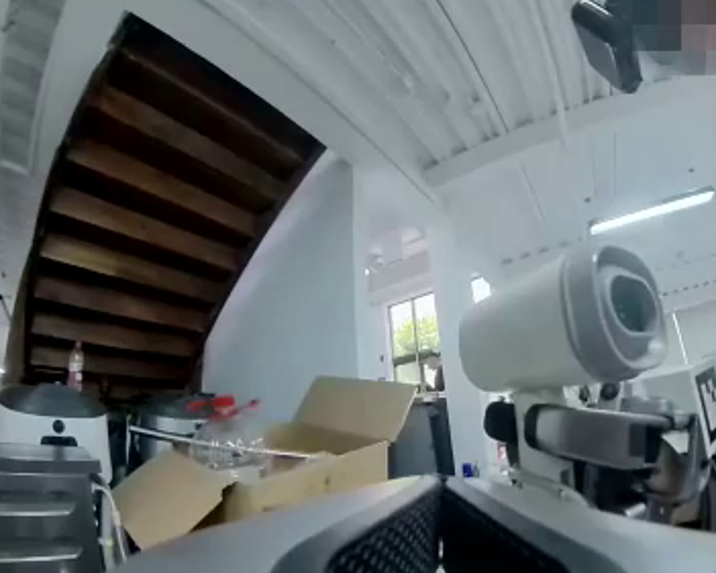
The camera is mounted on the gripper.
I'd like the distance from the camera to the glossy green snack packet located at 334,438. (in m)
I don't see a glossy green snack packet.
Give the pixel coordinates of a dark wooden staircase.
160,219
Depth to point 256,249, please. (in m)
2.06 m
